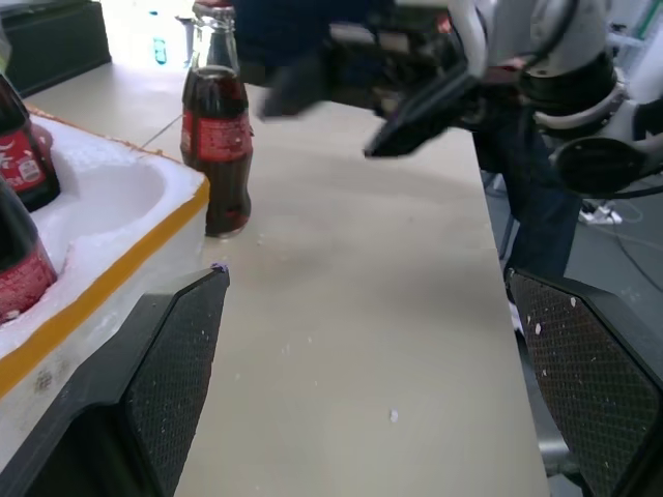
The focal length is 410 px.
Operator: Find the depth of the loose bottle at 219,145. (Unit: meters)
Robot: 0.30
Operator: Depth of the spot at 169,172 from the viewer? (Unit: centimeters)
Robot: 24
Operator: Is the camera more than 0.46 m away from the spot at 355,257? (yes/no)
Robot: No.
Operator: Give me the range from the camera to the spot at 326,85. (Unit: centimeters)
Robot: 29
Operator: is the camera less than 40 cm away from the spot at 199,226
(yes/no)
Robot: Yes.
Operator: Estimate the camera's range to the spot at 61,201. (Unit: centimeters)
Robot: 24
